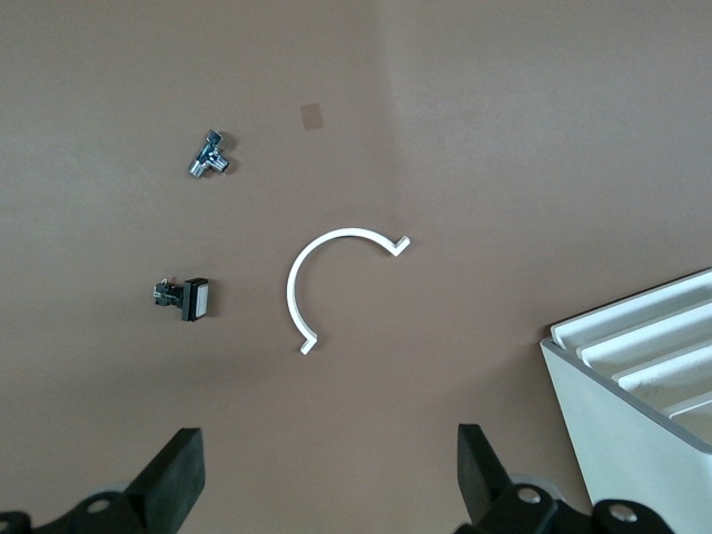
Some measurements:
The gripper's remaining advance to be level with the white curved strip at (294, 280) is 385 mm.
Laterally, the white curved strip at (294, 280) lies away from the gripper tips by 73 mm to the left.
